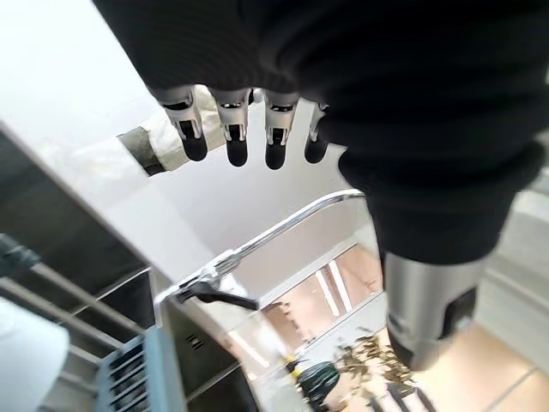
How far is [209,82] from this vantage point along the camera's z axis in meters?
0.08

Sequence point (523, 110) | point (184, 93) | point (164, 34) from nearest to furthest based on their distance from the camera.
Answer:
point (523, 110)
point (164, 34)
point (184, 93)

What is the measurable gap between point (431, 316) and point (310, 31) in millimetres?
79

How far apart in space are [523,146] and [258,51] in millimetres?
55

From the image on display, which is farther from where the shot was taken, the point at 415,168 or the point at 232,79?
the point at 232,79

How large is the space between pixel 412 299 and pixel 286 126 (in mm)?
128

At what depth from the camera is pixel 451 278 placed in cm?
6.7

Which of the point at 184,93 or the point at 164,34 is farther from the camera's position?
the point at 184,93

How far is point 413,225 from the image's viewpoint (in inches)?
2.46

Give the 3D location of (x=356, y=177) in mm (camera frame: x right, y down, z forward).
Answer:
(18, -11, 64)

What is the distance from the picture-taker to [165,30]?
6.4 cm

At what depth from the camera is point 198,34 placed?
63mm

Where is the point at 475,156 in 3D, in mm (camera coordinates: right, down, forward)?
(30, -10, 41)

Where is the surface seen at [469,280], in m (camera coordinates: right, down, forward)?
(0.047, 0.014, 0.066)

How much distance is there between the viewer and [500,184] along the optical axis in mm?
41

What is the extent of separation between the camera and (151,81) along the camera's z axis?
0.08 meters

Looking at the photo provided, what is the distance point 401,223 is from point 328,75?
0.121 feet

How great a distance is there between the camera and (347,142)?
6.0 centimetres

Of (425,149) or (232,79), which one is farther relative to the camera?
(232,79)

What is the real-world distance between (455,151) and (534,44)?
28 mm

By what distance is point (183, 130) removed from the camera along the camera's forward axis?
0.553ft

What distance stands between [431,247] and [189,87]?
0.10 m

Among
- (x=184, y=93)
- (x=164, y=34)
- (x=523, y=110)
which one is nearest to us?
(x=523, y=110)
